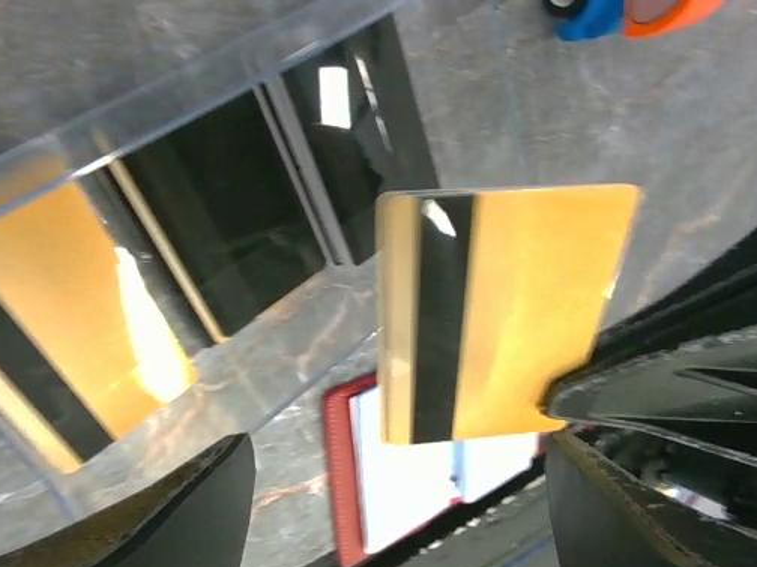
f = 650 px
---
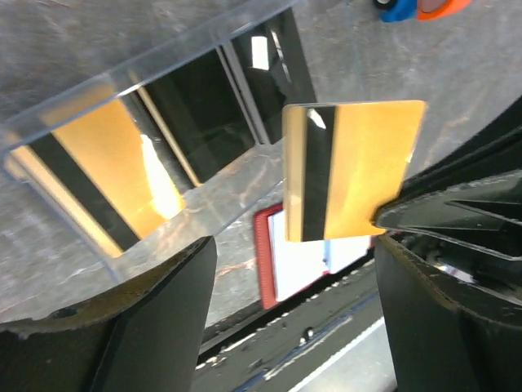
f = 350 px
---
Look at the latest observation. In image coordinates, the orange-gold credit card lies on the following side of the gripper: right.
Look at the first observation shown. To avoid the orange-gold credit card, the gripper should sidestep left.
